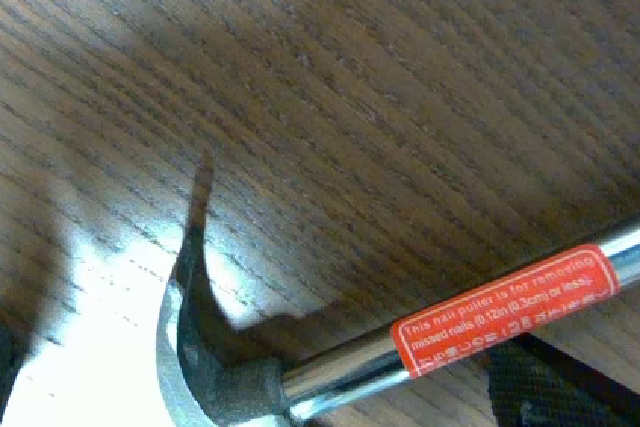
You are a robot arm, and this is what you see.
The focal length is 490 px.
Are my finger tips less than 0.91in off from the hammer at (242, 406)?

yes

